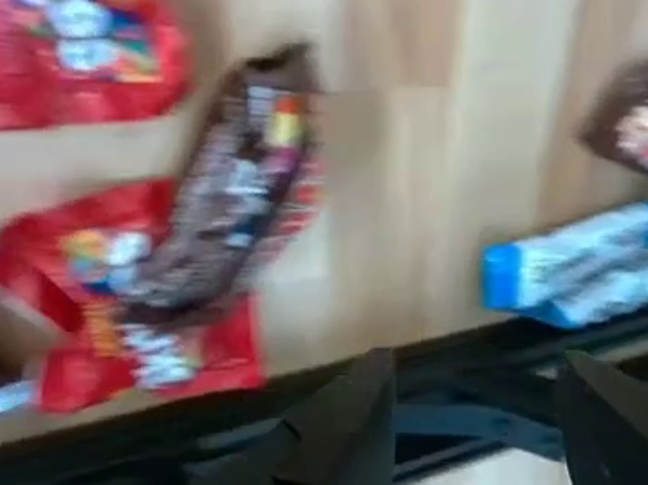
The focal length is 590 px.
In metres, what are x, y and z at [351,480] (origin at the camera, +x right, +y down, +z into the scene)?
(0.003, 0.027, 0.066)

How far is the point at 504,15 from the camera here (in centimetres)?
18.3

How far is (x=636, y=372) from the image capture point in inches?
11.50

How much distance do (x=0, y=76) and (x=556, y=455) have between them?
0.706 feet

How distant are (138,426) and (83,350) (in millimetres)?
46

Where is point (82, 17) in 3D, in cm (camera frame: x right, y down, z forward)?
(-5.4, -5.1, 14.7)

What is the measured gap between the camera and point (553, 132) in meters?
0.21

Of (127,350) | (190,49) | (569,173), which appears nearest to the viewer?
(190,49)

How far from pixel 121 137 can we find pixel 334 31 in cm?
6.5

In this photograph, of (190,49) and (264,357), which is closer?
(190,49)

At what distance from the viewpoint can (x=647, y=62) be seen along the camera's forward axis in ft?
0.68

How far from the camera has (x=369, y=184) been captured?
202 millimetres

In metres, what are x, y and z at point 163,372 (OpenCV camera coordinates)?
(-0.050, 0.042, 0.195)

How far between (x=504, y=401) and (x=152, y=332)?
5.22 inches

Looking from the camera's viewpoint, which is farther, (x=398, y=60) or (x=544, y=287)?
(x=544, y=287)

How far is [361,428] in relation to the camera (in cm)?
7.2

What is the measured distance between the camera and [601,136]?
0.708 ft

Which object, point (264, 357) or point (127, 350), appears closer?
point (127, 350)

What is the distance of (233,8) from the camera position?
16.1 centimetres

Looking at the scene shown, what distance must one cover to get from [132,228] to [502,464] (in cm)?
26.0

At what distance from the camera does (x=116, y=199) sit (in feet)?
0.58

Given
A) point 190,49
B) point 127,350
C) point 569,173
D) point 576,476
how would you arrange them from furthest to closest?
point 569,173 > point 127,350 > point 190,49 > point 576,476

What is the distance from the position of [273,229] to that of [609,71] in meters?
0.14
